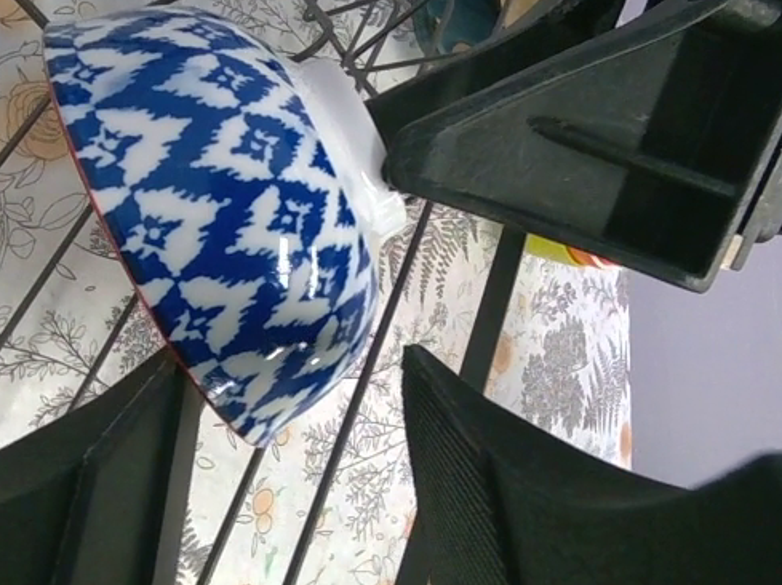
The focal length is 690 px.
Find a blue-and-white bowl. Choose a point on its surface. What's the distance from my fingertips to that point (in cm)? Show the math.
Where the fingertips would meet: pixel (295, 351), depth ≈ 14.9 cm
Blue-and-white bowl: pixel (195, 125), depth ≈ 11.7 cm
Forward = object depth − fingertip depth = 11.7 − 14.9 = -3.2 cm
Right of the fingertips ≈ -1.6 cm
Down from the fingertips ≈ -4.2 cm
Straight-line distance = √(forward² + right² + down²) = √((-3.2)² + (-1.6)² + (-4.2)²) = 5.5 cm
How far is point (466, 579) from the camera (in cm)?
8.7
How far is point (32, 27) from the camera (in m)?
0.225
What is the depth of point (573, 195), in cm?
16.3
